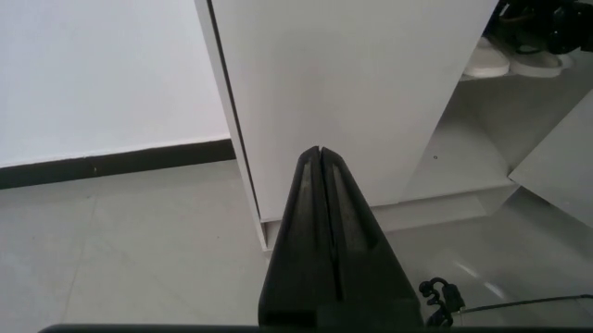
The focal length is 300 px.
Operator: closest to cam between point (515, 156) and the grey tiled floor at (139, 241)?
A) point (515, 156) B) the grey tiled floor at (139, 241)
Robot: A)
Operator: Which has the larger distance to the camera, point (340, 115) or point (557, 195)?
A) point (557, 195) B) point (340, 115)
Robot: A)
Operator: how far away is point (47, 191) from the camera in this shot
A) 30.0 cm B) 65.0 cm C) 140.7 cm
Robot: B)
Operator: nearer the camera? point (89, 49) or point (240, 240)
A) point (240, 240) B) point (89, 49)
Robot: B)
Operator: I'd like the distance from the camera to point (392, 100).
A) 16.2 cm B) 8.3 cm C) 31.7 cm D) 62.0 cm
Robot: C)
Operator: Any idea how far point (392, 100) is from the grey tiled floor at (139, 241)?
A) 225.8 cm B) 466.0 cm C) 109.5 cm D) 53.1 cm
Robot: D)
